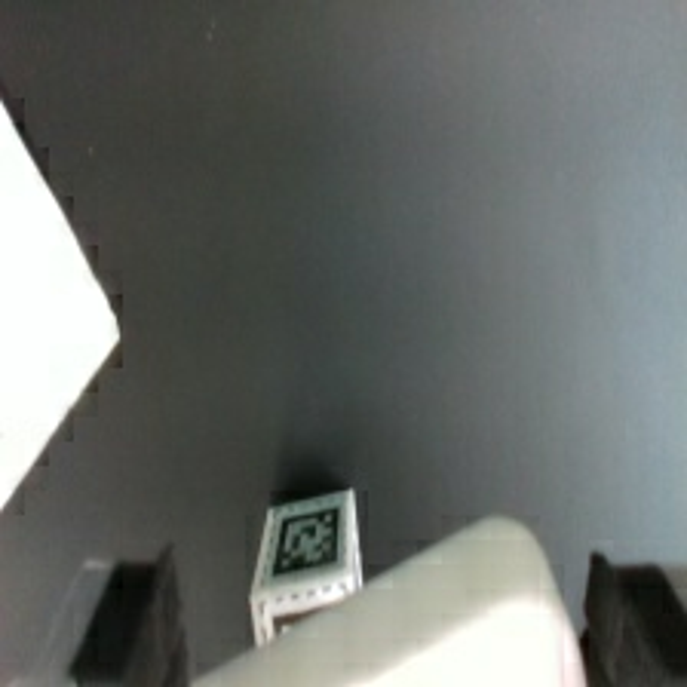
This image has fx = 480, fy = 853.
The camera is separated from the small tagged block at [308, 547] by 15 cm.
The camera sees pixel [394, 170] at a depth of 15 cm.
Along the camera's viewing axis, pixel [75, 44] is 15 cm out.
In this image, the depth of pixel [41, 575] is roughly 18 cm.
